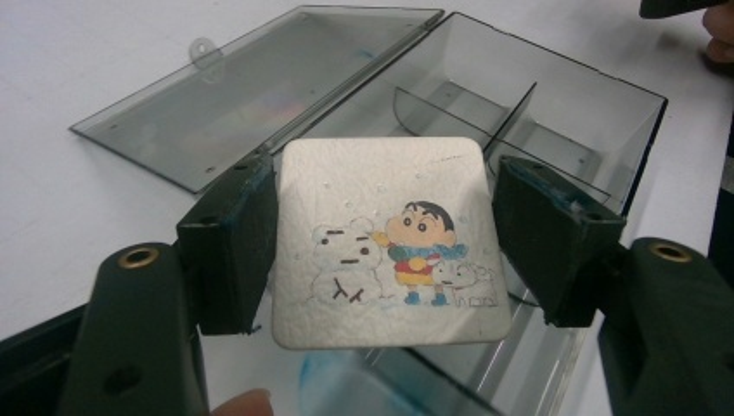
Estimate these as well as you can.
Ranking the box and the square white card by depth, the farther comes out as the box.
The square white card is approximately 5 centimeters in width.
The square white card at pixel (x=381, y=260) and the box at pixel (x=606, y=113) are 19 centimeters apart.
